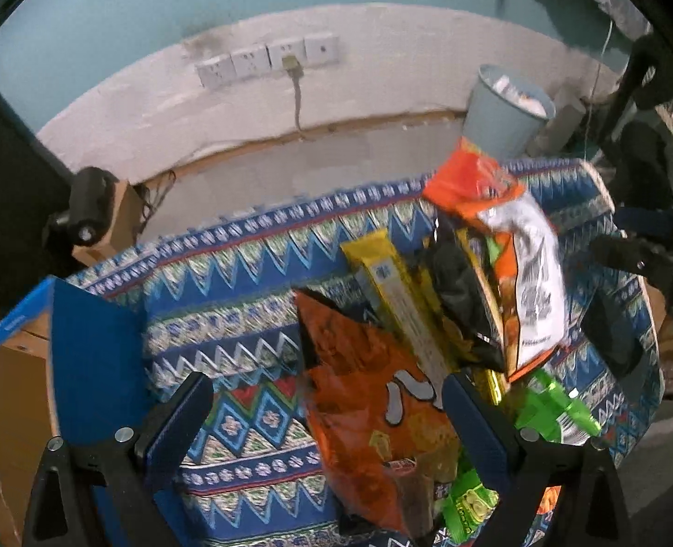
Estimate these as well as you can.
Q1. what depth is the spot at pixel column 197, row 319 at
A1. 0.219 meters

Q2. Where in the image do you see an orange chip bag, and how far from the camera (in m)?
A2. column 365, row 411, 0.127 meters

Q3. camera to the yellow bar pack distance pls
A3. 0.213 meters

